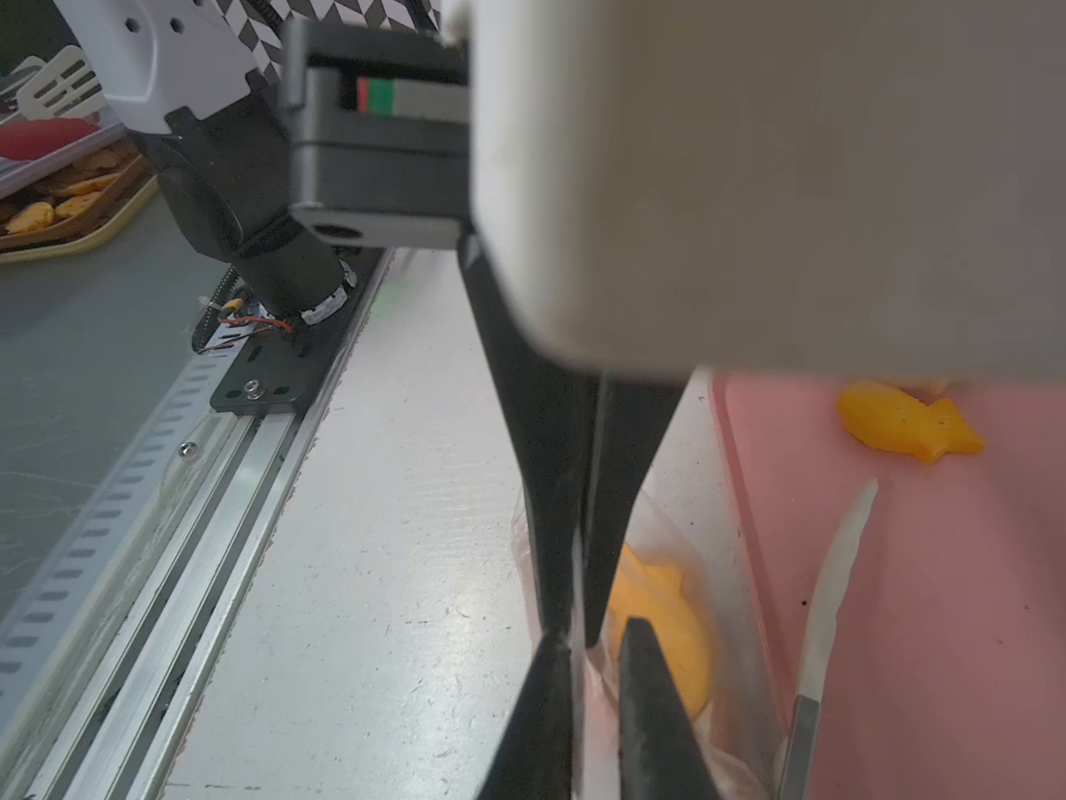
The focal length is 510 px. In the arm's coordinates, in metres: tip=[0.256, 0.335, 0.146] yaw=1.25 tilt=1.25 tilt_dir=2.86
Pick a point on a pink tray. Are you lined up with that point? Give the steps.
Pink tray: at (1051, 644)
Spot straight below the gripper: (606, 783)
Error right in the picture ≈ 0.170 m
Error up in the picture ≈ 0.037 m
Picture right, in the arm's axes = (cos(yaw), sin(yaw)) = (cos(1.25), sin(1.25)) = (0.315, 0.949)
Picture up, in the arm's axes = (-sin(yaw), cos(yaw)) = (-0.949, 0.315)
Move = error right × picture right + error up × picture up = 0.170 × (0.315, 0.949) + 0.037 × (-0.949, 0.315) = (0.018, 0.173) m
Goal = tip + move = (0.256, 0.335) + (0.018, 0.173) = (0.274, 0.508) m
Distance to move = √(0.018² + 0.173²) = 0.174 m
Lined up (within 0.02 m)? 0.174 ≥ 0.02, so no
